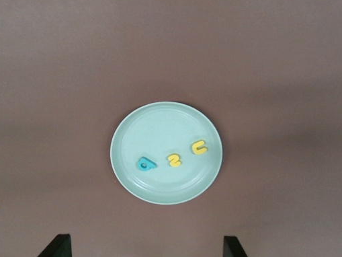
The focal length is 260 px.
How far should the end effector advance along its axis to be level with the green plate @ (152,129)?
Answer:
310 mm
